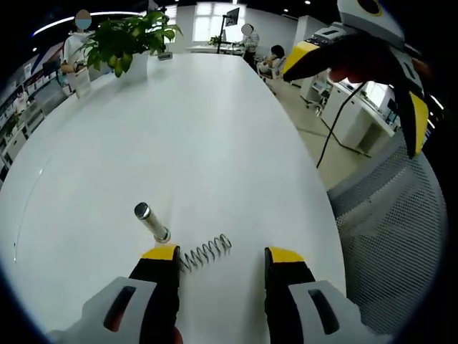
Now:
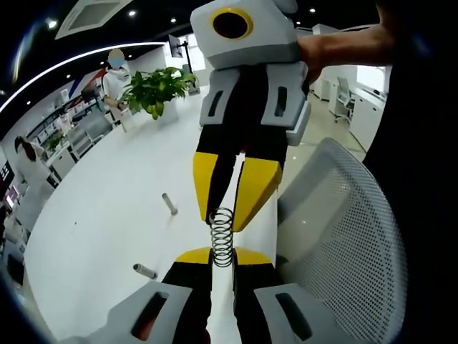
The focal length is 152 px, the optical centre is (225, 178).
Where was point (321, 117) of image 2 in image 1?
[291, 101]
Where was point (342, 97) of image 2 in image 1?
[317, 85]
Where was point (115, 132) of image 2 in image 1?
[68, 100]
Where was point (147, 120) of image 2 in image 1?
[106, 83]
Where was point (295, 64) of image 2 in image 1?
moved
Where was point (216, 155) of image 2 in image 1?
moved
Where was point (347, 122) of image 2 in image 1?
[318, 108]
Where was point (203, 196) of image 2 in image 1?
moved
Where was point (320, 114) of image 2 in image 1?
[290, 98]
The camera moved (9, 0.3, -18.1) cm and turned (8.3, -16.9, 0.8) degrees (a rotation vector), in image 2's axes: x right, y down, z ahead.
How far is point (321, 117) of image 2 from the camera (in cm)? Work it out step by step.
Same point in image 1: (291, 101)
Lens distortion: too large to triangulate
Depth ≈ 246.1 cm
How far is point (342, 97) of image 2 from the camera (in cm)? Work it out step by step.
Same point in image 1: (317, 85)
Lens distortion: too large to triangulate
Depth ≈ 191.1 cm
